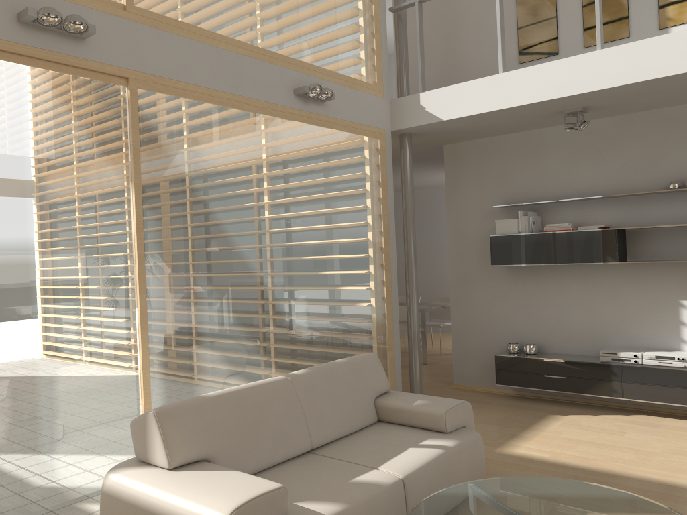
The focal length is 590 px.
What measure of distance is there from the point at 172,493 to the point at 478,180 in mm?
4785

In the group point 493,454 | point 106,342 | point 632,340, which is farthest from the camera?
point 632,340

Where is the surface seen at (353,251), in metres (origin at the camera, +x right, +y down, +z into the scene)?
(0.09, -0.06, 5.23)

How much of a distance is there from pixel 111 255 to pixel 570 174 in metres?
4.30

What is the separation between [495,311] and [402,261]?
5.30m

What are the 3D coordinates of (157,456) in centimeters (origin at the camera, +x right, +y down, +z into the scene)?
(-86, 92, 275)

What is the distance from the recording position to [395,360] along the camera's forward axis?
568cm

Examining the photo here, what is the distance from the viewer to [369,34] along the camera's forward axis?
5.51m

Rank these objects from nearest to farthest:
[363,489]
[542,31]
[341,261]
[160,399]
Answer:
1. [363,489]
2. [160,399]
3. [341,261]
4. [542,31]

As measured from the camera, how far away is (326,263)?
16.2 feet

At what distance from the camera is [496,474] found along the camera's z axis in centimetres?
402

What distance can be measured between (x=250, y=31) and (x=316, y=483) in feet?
10.4

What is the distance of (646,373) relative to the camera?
511 centimetres

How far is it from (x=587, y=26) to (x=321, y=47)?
102 inches

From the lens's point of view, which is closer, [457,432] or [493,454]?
[457,432]

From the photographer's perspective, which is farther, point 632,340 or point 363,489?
point 632,340

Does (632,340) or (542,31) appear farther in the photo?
(542,31)

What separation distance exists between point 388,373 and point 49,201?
3.41 m

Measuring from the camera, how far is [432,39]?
263 inches

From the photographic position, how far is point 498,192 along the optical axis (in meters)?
6.22

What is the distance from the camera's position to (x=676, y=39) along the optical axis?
165 inches

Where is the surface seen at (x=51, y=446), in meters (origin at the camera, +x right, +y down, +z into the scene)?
(-1.56, 1.01, 3.19)

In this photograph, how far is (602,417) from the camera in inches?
206
